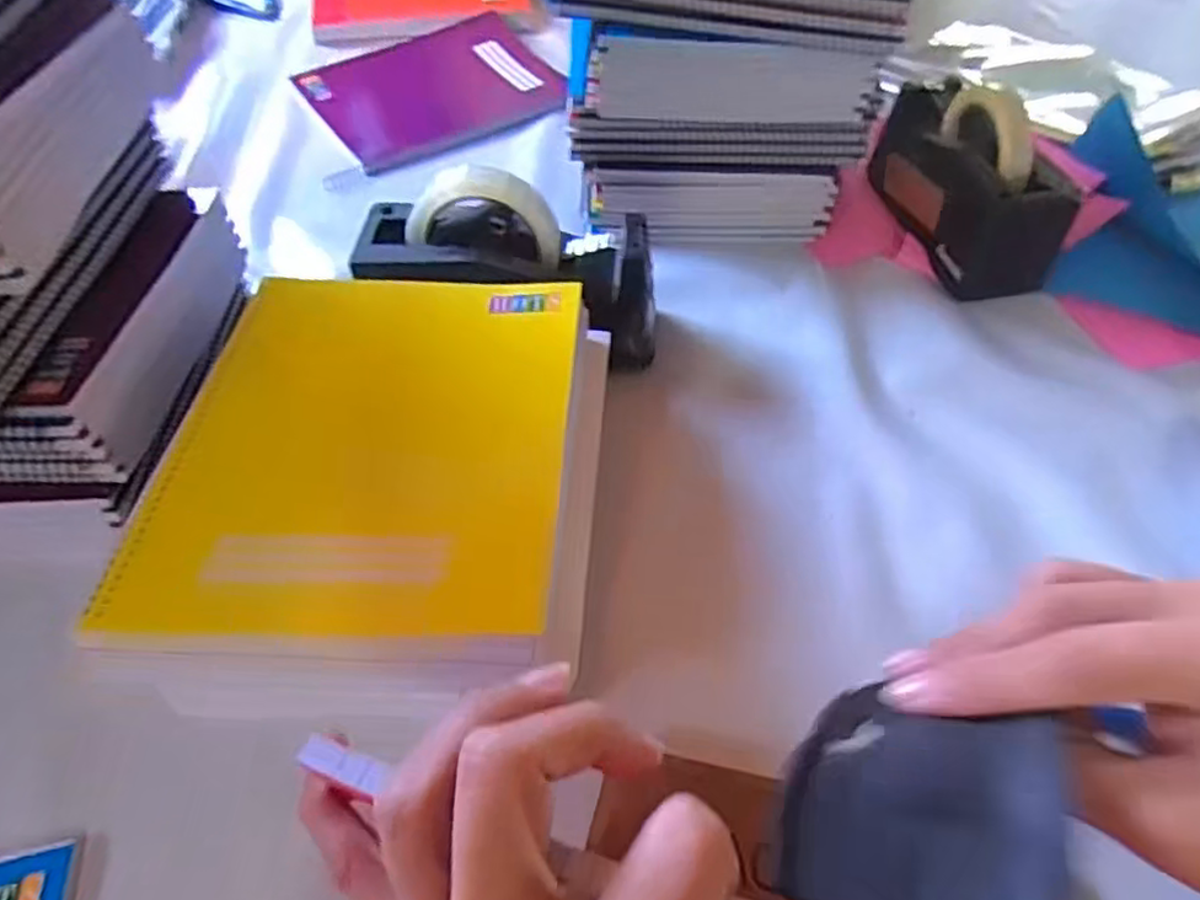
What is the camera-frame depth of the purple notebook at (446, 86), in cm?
81.4
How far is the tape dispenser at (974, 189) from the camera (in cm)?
64.5
